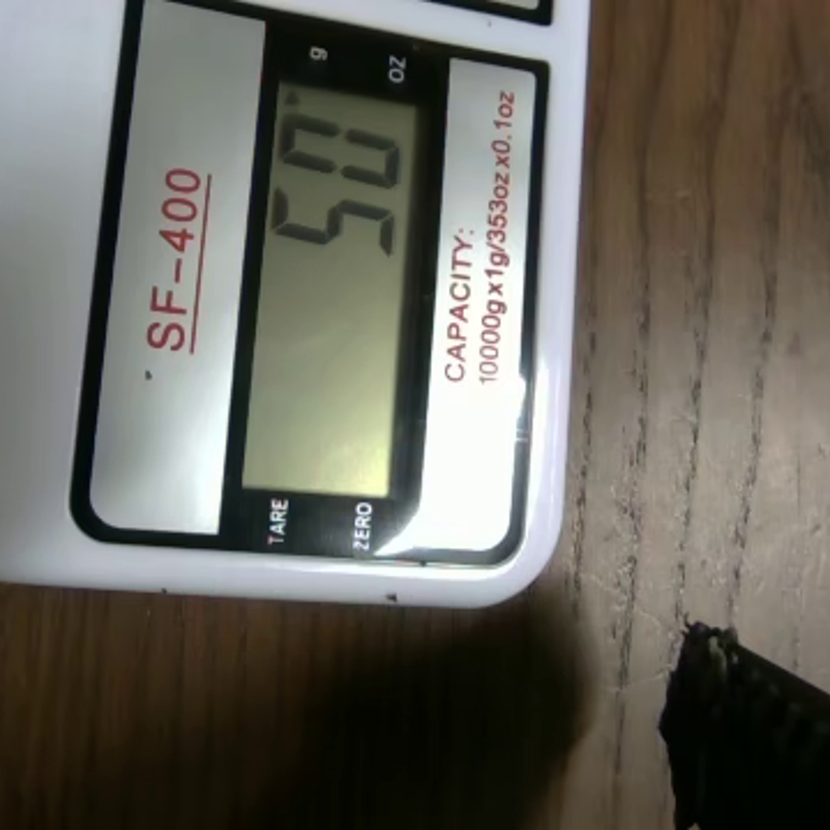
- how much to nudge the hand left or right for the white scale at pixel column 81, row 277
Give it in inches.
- 1.1 in to the left
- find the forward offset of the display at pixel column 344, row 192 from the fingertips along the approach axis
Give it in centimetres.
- approx. 2.9 cm
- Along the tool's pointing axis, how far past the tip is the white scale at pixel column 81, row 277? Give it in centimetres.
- approx. 1.7 cm
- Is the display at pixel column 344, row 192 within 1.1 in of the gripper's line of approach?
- no
